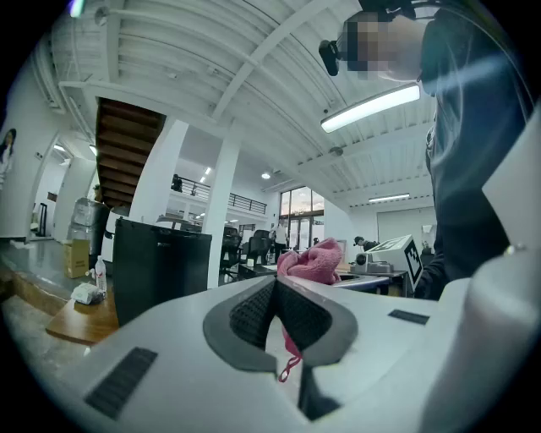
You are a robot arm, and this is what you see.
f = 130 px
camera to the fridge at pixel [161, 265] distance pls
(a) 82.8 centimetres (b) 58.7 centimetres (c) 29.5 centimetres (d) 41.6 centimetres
d
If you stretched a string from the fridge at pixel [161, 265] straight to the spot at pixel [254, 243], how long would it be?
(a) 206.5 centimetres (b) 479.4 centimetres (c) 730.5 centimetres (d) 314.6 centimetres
a
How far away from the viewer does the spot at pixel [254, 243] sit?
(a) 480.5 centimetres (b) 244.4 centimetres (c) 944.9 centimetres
b
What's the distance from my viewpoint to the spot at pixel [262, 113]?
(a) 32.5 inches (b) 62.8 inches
b
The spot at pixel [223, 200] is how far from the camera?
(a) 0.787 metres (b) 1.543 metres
b
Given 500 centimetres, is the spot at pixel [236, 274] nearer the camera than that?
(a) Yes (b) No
a
